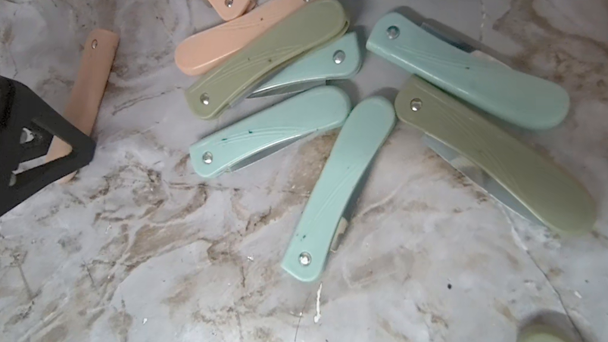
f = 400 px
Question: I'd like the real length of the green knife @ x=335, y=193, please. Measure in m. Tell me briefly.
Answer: At its longest, the green knife @ x=335, y=193 measures roughly 0.095 m.

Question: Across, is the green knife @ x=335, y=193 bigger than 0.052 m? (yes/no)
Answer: No.

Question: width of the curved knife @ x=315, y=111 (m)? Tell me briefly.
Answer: The estimated width of the curved knife @ x=315, y=111 is 0.022 m.

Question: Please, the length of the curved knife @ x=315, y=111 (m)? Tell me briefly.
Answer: Lengthwise, the curved knife @ x=315, y=111 comes in at around 0.096 m.

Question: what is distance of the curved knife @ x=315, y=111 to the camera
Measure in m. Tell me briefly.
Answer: The distance between the lens and the curved knife @ x=315, y=111 is 0.211 m.

